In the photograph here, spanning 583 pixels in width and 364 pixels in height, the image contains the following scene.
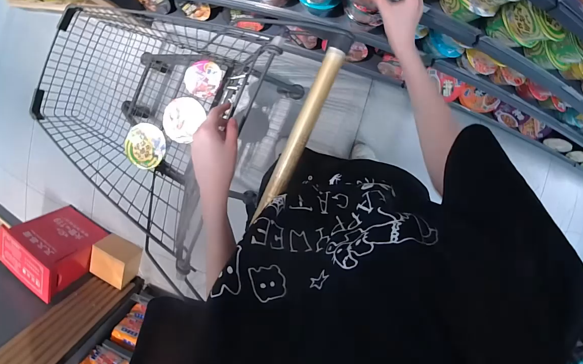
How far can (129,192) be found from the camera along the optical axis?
70.0 centimetres

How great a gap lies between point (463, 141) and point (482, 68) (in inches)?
28.90

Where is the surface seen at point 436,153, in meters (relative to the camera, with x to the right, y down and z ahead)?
(0.216, -0.038, 0.426)

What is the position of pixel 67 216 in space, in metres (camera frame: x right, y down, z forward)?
(-1.208, 0.223, 1.362)

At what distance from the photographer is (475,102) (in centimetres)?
117.7

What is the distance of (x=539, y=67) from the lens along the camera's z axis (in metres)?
0.607

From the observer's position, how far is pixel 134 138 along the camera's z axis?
33.66 inches

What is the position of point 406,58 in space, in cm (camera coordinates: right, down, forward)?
(17.9, -18.7, 42.9)

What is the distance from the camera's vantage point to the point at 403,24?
16.75 inches

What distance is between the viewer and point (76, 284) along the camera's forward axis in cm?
113.6

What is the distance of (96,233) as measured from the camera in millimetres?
1392

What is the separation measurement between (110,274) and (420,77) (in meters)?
1.491

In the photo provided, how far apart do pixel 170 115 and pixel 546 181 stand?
2.126 m

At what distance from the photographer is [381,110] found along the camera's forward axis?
1.362 metres

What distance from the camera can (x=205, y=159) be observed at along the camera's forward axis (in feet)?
1.293

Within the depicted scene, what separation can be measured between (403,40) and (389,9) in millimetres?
58
